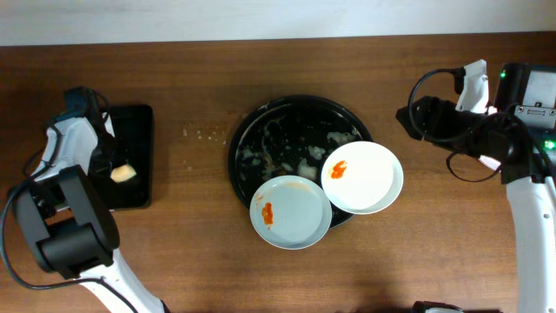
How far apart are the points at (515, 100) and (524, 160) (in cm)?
10.0
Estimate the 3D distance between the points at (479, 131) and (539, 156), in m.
0.12
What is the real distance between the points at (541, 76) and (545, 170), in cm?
12.2
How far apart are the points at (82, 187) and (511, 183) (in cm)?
52.0
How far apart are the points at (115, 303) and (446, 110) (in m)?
0.57
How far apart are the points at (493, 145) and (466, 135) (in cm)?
8.0
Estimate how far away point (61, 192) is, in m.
0.53
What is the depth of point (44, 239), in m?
0.50
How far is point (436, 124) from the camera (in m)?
0.57
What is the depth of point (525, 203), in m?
0.43
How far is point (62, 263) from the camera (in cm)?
51.5
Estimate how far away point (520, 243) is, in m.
0.44
